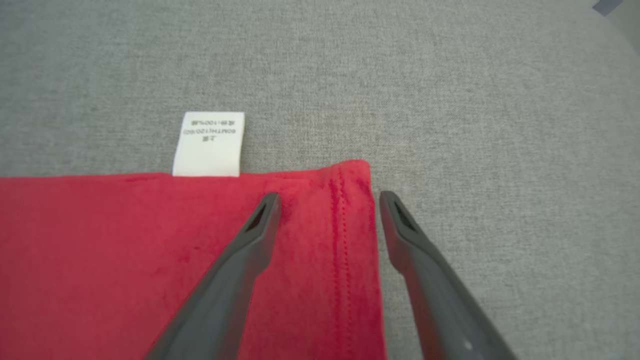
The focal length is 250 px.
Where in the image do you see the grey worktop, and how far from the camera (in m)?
(500,125), 0.134 m

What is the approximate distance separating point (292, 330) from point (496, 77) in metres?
0.17

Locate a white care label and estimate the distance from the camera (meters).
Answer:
(209,144), 0.105 meters

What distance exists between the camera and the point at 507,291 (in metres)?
0.11

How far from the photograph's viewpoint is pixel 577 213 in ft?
0.42

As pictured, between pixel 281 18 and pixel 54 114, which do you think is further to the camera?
pixel 281 18

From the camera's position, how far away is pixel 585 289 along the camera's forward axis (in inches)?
4.59

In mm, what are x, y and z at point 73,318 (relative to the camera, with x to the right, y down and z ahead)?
(-90, 51, 85)

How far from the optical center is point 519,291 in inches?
4.40

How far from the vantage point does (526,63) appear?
0.15 metres

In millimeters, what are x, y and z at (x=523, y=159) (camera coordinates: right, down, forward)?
(110, -11, 131)

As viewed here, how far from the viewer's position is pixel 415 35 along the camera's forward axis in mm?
145

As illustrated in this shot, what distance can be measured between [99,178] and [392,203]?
0.398 feet

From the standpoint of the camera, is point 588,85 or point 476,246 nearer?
point 476,246

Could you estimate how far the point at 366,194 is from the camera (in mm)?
112

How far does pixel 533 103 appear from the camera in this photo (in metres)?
0.14

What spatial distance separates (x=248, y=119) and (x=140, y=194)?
5.5 centimetres

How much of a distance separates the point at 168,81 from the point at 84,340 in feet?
0.37

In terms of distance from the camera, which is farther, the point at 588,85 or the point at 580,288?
the point at 588,85

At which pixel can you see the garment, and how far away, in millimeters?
[100, 250], 93 millimeters
